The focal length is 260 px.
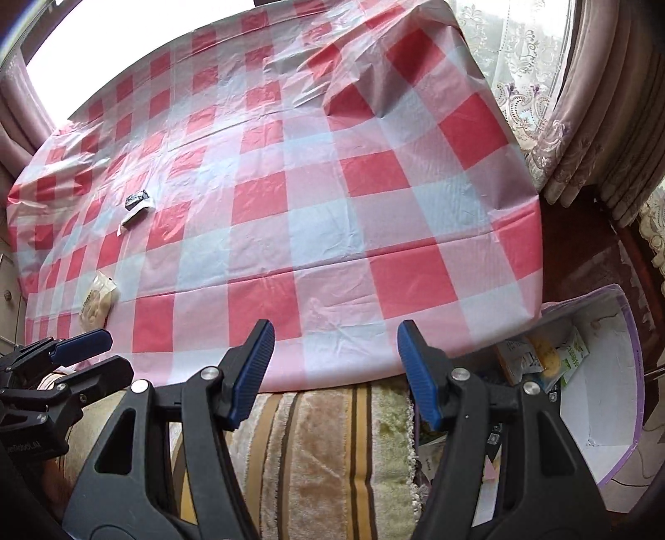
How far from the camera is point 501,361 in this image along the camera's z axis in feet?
0.747

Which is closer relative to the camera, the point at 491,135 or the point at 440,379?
the point at 440,379

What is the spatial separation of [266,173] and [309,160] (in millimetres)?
47

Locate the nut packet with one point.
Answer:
[99,299]

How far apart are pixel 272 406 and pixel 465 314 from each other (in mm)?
141

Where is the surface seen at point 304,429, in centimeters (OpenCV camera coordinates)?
(-1.8, 9.3, 11.6)

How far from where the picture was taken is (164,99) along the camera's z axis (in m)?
0.349

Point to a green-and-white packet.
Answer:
(575,357)

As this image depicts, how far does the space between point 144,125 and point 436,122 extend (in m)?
0.522

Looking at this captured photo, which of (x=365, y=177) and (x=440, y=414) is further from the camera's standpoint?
(x=365, y=177)

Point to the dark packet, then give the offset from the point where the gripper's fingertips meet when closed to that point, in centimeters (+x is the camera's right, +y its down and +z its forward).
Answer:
[137,199], offset (-25.6, -11.2, 12.0)

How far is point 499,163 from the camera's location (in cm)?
17.8

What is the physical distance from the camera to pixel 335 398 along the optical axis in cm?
14.1

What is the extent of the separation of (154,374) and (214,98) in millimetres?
418

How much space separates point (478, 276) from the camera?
0.173 metres

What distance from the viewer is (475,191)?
201 mm

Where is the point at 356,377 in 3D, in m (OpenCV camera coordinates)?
(0.013, 0.076, 0.151)

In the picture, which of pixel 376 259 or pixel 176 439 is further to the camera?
pixel 376 259

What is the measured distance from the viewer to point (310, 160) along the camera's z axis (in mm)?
250

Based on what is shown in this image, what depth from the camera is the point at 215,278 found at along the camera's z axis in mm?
197
